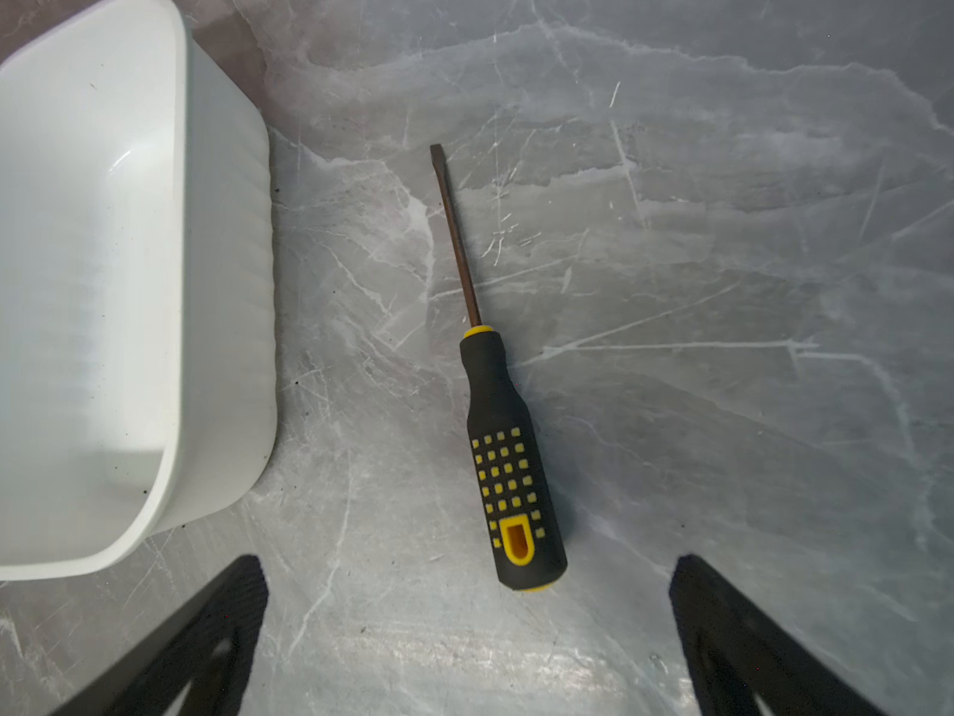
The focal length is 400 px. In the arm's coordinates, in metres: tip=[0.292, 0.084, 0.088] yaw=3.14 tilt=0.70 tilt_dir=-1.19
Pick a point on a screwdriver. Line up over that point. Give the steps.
Screwdriver: pixel (529, 553)
Where the gripper would land: (516, 523)
Offset right in the picture: about 0.004 m
Offset up in the picture: about -0.009 m
Picture right, in the arm's axes = (cos(yaw), sin(yaw)) = (cos(3.14), sin(3.14)) = (-1.000, 0.002)
Picture up, in the arm's axes = (-sin(yaw), cos(yaw)) = (-0.002, -1.000)
Move = offset right * picture right + offset up * picture up = 0.004 * (-1.000, 0.002) + (-0.009) * (-0.002, -1.000) = (-0.004, 0.009) m
Target = tip + move = (0.292, 0.084) + (-0.004, 0.009) = (0.288, 0.093) m
Length of the move = sqrt((-0.004)^2 + 0.009^2) = 0.010 m
Already lined up (within 0.02 m)? 0.010 < 0.02, so yes
